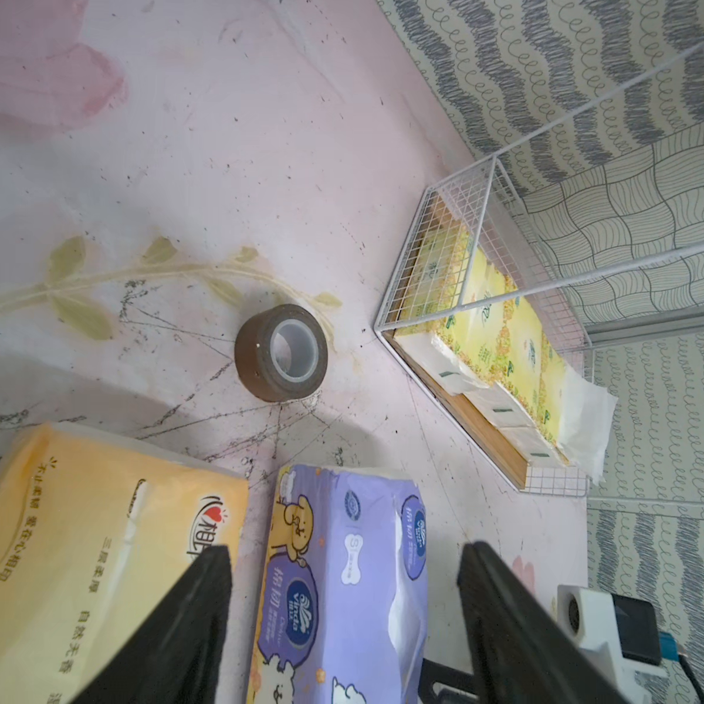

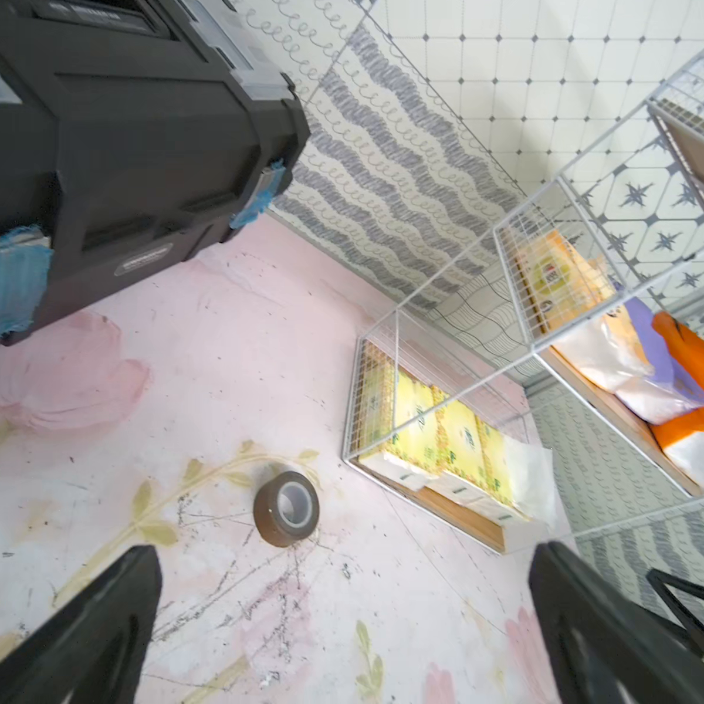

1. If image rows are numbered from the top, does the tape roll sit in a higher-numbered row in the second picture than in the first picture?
Yes
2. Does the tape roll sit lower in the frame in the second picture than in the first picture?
Yes
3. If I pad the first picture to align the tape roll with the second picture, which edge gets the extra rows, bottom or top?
Top
